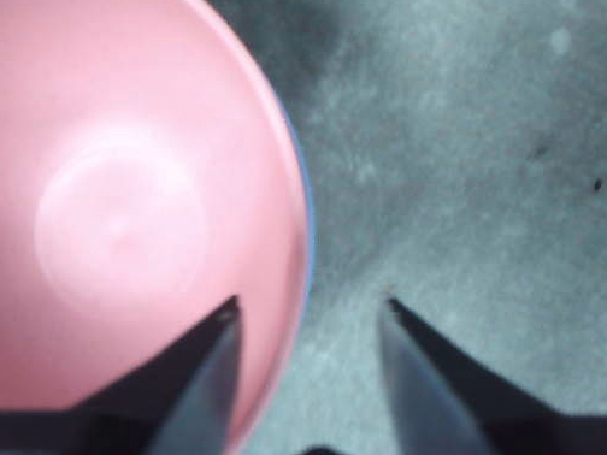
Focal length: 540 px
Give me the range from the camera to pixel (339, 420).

Looking through the camera, pixel (339, 420) is about 0.219 m away.

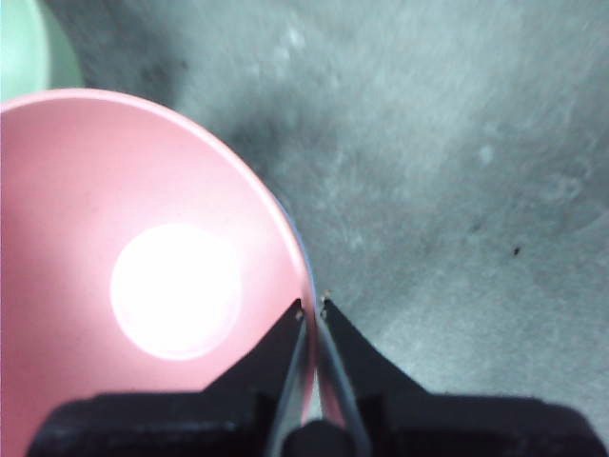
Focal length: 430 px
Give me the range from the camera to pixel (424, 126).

Looking through the camera, pixel (424, 126) is about 0.242 m away.

